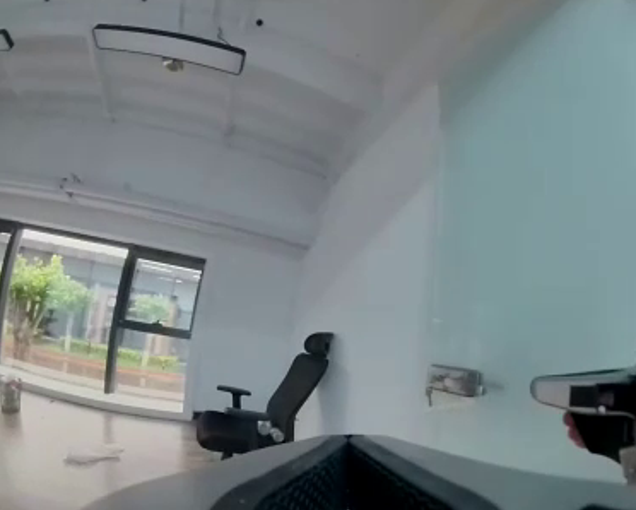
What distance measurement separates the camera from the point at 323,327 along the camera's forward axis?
1.883 meters

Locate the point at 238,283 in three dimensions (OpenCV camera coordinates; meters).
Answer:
(-0.868, 0.291, 2.764)

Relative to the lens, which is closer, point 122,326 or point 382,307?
point 382,307

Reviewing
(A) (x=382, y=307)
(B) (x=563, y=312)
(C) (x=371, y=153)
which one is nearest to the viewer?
(B) (x=563, y=312)

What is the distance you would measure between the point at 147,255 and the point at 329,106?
2517 mm

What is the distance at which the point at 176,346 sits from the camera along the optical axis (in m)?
2.624

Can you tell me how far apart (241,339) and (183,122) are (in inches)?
102.34

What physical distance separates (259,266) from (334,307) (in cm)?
135.2

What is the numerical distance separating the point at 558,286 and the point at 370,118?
6.997 ft

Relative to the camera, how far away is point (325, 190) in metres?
2.919

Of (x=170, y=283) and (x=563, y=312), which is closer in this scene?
(x=563, y=312)

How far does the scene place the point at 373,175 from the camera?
171.9 cm

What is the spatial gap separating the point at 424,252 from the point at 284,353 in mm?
2163

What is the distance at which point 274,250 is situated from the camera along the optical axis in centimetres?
295.5

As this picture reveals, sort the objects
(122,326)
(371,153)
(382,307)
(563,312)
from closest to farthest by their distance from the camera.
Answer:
1. (563,312)
2. (382,307)
3. (371,153)
4. (122,326)

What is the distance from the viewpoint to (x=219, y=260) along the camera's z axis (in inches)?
109.27

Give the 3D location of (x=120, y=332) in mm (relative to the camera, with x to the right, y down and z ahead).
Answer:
(-2263, 783, 2489)

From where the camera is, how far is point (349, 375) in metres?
1.356

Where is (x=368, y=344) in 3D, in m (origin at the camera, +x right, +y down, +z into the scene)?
(0.261, 0.464, 1.263)

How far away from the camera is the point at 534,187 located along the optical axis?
54.3 centimetres

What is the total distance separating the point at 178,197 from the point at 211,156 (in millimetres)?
618

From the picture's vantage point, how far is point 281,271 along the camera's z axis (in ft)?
9.567

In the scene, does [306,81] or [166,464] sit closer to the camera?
[166,464]
